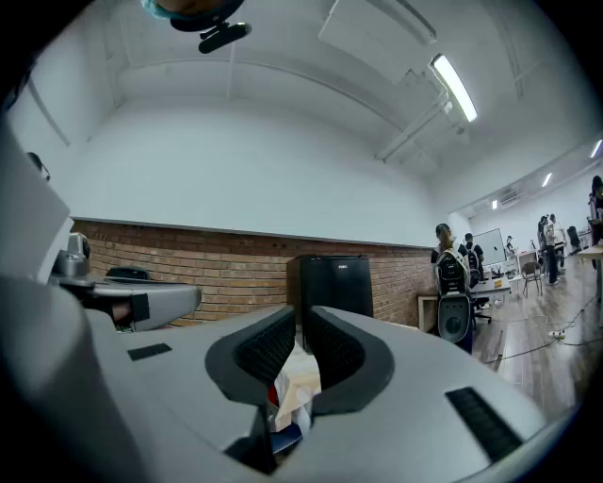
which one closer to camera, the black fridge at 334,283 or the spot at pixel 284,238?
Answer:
The black fridge at 334,283
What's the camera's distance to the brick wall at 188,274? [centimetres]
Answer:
82.7 cm
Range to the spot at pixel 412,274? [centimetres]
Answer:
166.6 cm
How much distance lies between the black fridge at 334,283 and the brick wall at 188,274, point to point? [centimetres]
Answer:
96.6 cm
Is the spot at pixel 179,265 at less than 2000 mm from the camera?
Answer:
Yes
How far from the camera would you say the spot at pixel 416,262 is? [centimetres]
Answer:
178.5 cm
